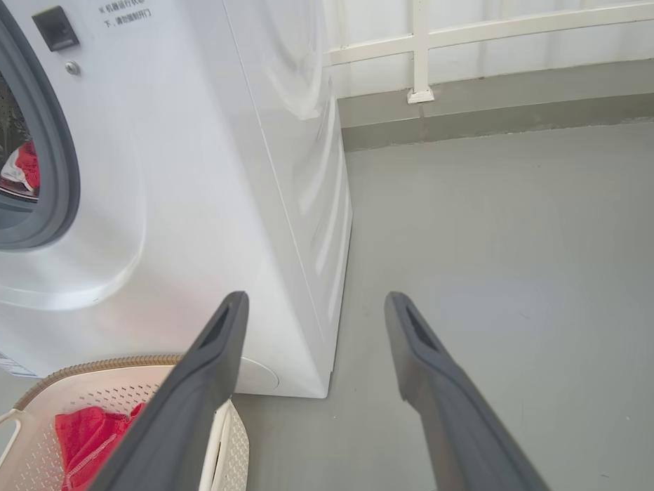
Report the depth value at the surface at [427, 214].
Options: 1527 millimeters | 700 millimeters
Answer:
700 millimeters
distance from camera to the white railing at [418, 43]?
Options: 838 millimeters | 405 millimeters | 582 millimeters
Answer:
838 millimeters
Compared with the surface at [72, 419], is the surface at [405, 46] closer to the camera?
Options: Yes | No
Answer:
No
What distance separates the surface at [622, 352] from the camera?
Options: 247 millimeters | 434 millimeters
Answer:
434 millimeters
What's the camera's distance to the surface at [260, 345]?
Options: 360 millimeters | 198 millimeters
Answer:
360 millimeters
